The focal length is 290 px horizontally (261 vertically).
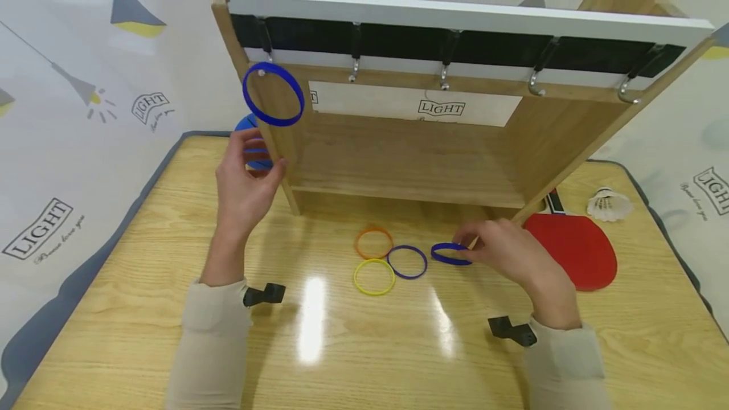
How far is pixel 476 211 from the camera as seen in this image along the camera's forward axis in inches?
21.96

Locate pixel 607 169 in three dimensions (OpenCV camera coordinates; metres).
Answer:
(0.539, -0.089, 0.630)

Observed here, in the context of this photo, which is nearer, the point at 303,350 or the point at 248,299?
the point at 248,299

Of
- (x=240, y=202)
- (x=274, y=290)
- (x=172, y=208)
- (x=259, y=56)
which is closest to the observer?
(x=259, y=56)

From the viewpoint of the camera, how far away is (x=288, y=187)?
1.503 feet

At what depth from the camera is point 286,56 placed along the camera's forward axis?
0.262m

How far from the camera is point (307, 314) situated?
0.438m

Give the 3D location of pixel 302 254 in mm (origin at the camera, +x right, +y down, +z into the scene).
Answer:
(-107, 94, 496)

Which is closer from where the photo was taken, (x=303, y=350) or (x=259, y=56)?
(x=259, y=56)

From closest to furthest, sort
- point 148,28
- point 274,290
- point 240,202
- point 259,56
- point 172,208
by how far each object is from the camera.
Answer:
1. point 259,56
2. point 240,202
3. point 274,290
4. point 148,28
5. point 172,208

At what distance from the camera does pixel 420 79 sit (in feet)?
0.893

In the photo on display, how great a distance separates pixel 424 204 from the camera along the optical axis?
56.1cm

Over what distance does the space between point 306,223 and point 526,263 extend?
36.2 cm

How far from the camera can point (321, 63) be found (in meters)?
0.269

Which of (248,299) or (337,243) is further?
(337,243)

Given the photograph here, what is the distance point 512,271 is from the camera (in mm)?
339

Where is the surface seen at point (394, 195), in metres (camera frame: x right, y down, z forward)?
(0.048, -0.017, 0.444)

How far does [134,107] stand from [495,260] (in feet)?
2.170

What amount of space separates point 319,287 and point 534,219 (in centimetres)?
41.6

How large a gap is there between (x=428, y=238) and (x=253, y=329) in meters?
0.328

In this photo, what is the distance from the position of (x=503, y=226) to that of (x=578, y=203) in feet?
1.030

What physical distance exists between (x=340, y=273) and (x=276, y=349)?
0.151 m

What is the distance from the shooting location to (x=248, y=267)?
0.478 metres
